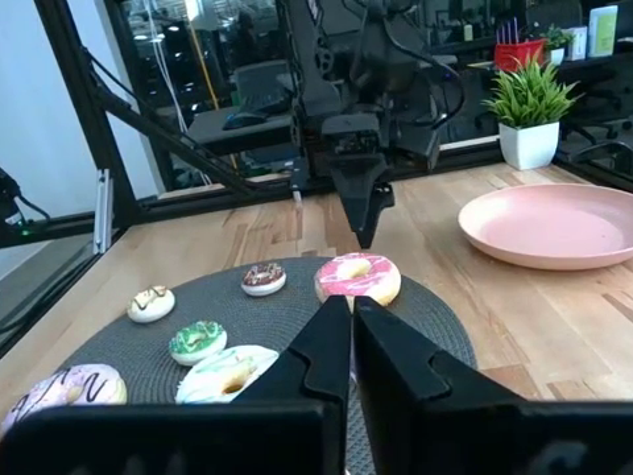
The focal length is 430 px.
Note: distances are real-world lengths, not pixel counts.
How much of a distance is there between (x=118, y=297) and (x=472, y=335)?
0.417m

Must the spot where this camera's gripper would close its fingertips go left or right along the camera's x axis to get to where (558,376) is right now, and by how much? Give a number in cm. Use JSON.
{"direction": "right", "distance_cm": 15.9}

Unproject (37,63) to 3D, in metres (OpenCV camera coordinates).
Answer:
(-1.793, -1.114, 2.708)

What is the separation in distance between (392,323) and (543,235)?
458mm

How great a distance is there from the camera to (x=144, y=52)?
9.956 feet

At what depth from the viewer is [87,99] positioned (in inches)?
26.91

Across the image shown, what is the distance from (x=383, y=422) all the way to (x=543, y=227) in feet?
1.602

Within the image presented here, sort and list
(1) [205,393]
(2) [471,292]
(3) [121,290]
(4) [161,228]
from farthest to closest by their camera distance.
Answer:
1. (4) [161,228]
2. (3) [121,290]
3. (2) [471,292]
4. (1) [205,393]

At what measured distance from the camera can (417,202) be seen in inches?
25.38

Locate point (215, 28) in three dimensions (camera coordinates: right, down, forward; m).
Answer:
(-0.712, -1.470, 2.995)

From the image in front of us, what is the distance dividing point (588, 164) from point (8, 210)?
99.2 cm

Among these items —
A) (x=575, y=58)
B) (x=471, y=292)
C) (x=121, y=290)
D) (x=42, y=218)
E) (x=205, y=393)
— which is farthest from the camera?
(x=575, y=58)

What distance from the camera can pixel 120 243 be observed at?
0.704 m

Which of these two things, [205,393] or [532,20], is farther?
[532,20]

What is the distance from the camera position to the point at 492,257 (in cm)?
45.9

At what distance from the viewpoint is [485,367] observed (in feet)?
1.046

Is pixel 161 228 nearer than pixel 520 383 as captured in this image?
No

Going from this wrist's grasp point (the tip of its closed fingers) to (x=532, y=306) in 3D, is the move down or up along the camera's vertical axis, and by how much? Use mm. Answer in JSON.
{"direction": "down", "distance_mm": 42}

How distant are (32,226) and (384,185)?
69.3cm

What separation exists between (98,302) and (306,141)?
0.393 m

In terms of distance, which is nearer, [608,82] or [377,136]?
[377,136]

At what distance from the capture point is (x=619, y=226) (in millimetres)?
458

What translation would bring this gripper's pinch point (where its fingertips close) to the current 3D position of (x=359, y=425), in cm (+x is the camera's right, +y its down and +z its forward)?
(1.9, 10.7, 17.7)

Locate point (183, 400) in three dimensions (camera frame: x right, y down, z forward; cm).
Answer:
(-9.2, 11.2, 29.3)

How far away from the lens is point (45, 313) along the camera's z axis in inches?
20.82

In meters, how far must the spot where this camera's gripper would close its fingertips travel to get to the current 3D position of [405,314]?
0.297

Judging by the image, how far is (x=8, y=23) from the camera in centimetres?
254.4
